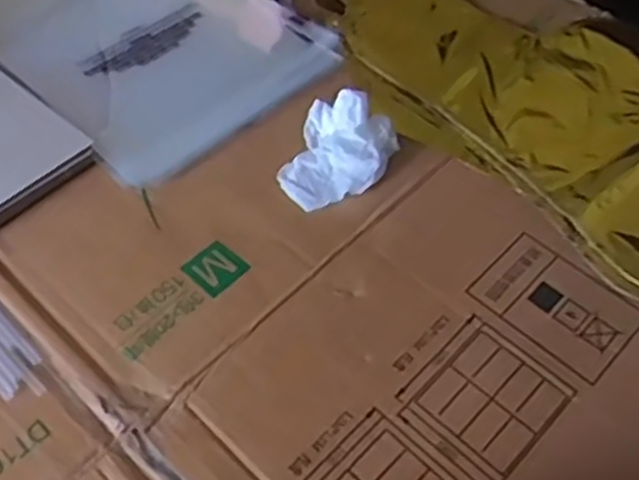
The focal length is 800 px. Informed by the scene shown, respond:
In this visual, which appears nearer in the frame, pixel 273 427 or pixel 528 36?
pixel 273 427

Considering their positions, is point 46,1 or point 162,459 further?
point 46,1

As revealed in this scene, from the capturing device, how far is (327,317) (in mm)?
507

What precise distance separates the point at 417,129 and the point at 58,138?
0.27 meters

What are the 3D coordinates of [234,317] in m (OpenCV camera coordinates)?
(-0.053, 0.048, 0.501)

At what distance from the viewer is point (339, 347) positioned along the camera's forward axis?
1.629ft

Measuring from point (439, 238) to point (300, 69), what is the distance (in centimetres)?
20.0

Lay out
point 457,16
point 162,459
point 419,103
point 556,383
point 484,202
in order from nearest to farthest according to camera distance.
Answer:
point 162,459, point 556,383, point 484,202, point 419,103, point 457,16

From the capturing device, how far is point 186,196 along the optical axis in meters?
0.55

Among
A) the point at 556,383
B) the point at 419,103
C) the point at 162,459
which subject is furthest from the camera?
the point at 419,103

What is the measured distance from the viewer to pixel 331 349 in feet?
1.63

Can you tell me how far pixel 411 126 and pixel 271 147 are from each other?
0.366 ft

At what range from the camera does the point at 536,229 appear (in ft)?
1.84

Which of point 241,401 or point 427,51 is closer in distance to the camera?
point 241,401

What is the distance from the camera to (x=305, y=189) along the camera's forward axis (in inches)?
22.02

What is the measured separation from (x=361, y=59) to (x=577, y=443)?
337mm

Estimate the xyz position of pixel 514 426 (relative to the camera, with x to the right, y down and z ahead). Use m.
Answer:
(0.111, 0.106, 0.474)

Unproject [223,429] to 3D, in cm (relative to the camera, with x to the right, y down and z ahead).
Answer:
(-5.4, 10.6, 45.7)

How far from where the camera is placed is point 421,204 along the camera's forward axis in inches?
22.36

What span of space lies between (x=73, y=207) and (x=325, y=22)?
0.28 metres

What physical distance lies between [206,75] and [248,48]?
0.05 m

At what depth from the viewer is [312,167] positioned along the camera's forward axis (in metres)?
0.57

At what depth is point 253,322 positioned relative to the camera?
0.50 m
